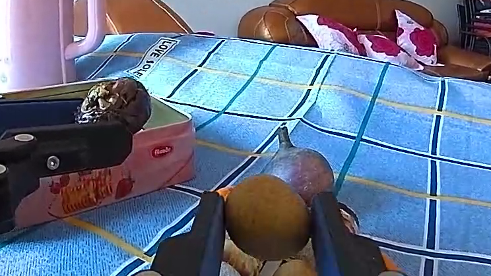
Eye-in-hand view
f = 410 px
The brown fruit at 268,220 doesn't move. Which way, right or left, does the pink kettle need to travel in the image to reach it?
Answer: right
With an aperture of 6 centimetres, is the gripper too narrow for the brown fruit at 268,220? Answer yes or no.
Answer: no
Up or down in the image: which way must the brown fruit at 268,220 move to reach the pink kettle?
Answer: up
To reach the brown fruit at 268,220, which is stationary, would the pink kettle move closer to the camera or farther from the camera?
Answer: closer
